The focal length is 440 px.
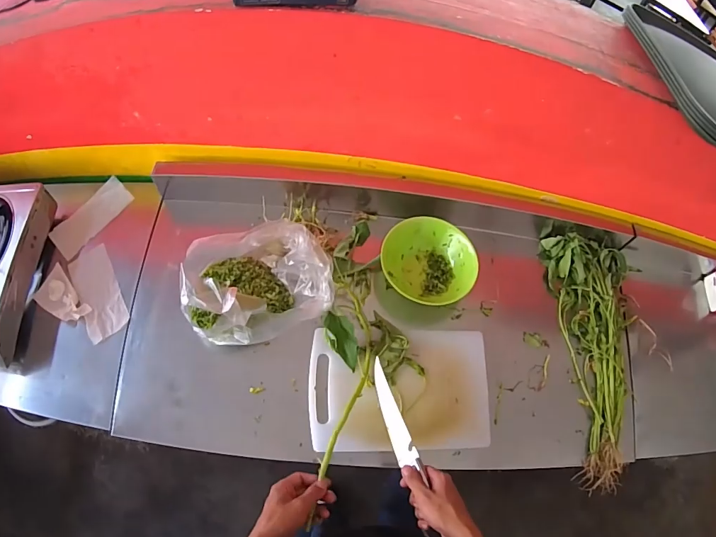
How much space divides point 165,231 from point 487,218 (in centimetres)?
67.0

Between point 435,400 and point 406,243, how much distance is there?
11.68 inches

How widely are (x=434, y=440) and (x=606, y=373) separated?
391 mm

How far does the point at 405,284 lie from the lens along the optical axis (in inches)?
31.03

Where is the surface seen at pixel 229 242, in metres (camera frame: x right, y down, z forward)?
(-0.189, -0.041, 0.619)

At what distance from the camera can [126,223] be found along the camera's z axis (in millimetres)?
813

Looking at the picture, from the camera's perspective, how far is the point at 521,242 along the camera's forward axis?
891mm

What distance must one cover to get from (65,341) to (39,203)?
0.293 metres

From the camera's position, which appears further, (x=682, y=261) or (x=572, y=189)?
(x=682, y=261)

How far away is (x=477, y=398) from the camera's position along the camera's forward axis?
2.336 ft

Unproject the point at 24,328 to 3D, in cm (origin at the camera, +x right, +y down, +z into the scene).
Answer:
(-67.3, 9.4, 67.9)

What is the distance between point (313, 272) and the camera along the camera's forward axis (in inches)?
27.41

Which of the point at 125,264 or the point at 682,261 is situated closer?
the point at 125,264

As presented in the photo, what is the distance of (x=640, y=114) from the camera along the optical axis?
0.567 metres

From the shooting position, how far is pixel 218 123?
71.6cm

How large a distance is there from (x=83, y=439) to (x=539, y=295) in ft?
5.083

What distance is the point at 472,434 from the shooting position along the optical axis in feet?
2.253

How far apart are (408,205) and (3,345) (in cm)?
86.2

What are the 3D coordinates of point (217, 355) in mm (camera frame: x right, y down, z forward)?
(-243, 144, 710)

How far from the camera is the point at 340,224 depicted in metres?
0.847
